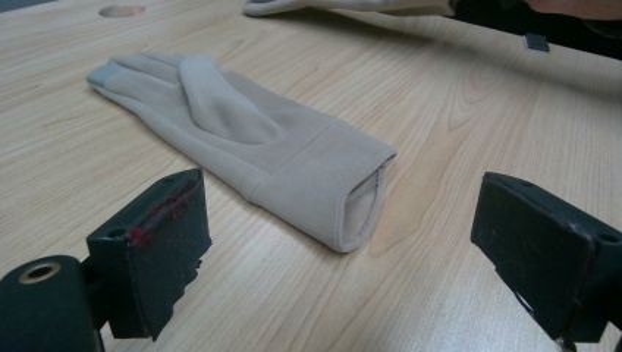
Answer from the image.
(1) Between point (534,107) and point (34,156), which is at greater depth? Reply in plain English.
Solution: Of the pair point (534,107) and point (34,156), the one farther out is point (534,107).
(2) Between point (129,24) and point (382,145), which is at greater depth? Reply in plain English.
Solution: Of the pair point (129,24) and point (382,145), the one farther out is point (129,24).
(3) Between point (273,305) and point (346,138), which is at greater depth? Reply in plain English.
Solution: Of the pair point (273,305) and point (346,138), the one farther out is point (346,138).
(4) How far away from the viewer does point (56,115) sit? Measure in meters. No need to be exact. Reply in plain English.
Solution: Point (56,115) is at a depth of 0.22 m.
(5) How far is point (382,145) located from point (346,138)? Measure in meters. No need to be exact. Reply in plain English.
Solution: Point (346,138) lies at a distance from point (382,145) of about 0.02 m.
